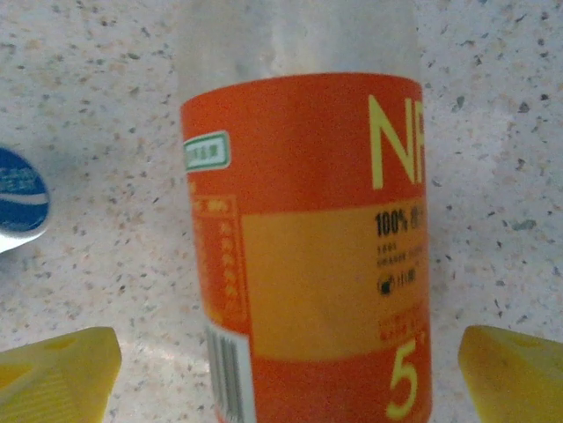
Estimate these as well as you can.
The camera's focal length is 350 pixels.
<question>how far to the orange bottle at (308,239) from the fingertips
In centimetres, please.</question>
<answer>4.3 centimetres</answer>
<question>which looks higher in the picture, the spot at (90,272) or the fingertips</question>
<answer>the spot at (90,272)</answer>
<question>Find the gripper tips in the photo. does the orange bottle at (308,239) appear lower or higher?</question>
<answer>higher</answer>
